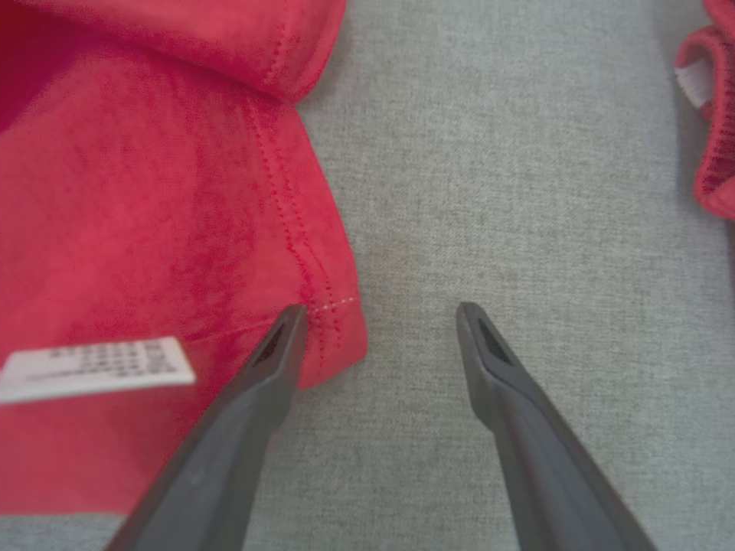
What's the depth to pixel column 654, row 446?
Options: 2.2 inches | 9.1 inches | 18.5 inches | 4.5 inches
4.5 inches

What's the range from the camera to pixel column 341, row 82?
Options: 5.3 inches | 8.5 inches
5.3 inches

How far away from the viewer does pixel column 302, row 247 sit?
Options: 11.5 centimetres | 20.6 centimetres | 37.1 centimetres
11.5 centimetres

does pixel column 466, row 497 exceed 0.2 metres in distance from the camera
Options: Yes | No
No

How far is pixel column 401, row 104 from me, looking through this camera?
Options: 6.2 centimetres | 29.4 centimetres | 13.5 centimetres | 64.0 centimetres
13.5 centimetres

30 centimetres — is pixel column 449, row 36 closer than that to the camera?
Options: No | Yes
Yes

